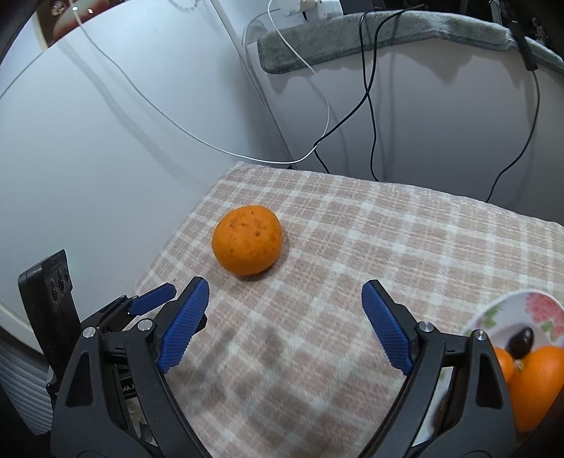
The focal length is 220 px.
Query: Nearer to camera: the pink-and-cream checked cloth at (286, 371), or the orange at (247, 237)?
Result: Closer: the pink-and-cream checked cloth
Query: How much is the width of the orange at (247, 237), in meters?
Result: Just about 0.070 meters.
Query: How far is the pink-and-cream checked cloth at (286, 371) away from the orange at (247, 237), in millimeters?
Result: Roughly 123 millimeters.
